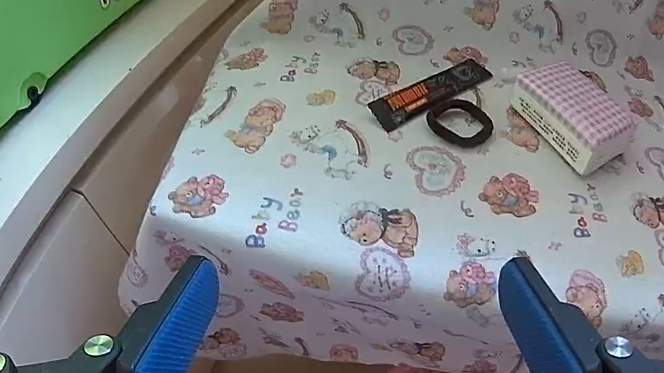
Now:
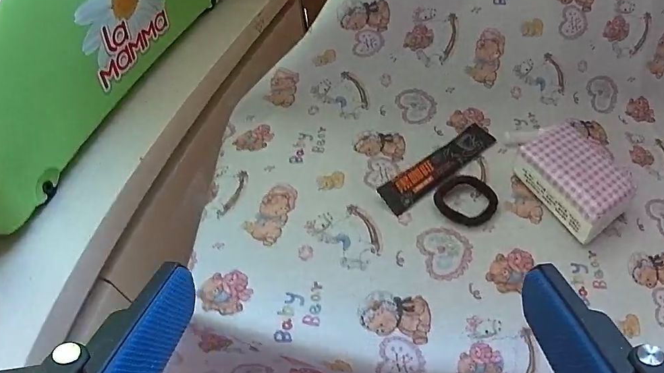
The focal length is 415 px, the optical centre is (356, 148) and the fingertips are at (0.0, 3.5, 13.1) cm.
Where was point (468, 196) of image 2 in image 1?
[462, 121]
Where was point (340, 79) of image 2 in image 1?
[338, 10]
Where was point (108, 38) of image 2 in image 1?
out of view
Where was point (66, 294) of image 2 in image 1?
[31, 196]
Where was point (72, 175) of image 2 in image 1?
[59, 85]
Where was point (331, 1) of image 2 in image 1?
out of view
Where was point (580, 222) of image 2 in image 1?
[579, 149]
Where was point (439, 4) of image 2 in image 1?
out of view
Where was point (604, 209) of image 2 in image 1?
[605, 137]
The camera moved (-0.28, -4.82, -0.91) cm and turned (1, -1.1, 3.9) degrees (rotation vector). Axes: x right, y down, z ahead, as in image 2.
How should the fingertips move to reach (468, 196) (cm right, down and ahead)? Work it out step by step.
Same point in image 1: (462, 121)
Lens distortion: small
Without the rotation = (462, 121) rotated by (-1, 1.1, -3.9) degrees = (469, 121)
Disparity in y = 121 - 196 = -75 px
Pixels from centre = 121 - 148 = -27 px
Depth = (focal length · move down - pixels from centre · move ahead) / disparity = (415 · (-4.82) - (-27) · (-0.91)) / (-75) = (-2000.3 - 24.57) / (-75) = -2024.87 / (-75) = 27.0 cm
Right of the camera ≈ 7.5 cm
Down from the camera ≈ 3.2 cm
From the fingertips = (right, down, depth) - fingertips = (7.5, 3.2, 27.0) - (0.0, 3.5, 13.1) = (7.5, -0.3, 13.9) cm
Would closing now pinch that exact spot? no
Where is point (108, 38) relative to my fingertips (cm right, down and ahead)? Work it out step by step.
Same point in image 1: out of view, so can't triangulate
Depth ≈ 27.4 cm
Right of the camera ≈ -19.3 cm
Down from the camera ≈ -8.6 cm
From the fingertips = (right, down, depth) - fingertips = (-19.3, -8.6, 27.4) - (0.0, 3.5, 13.1) = (-19.3, -12.1, 14.3) cm
Would closing now pinch that exact spot? no
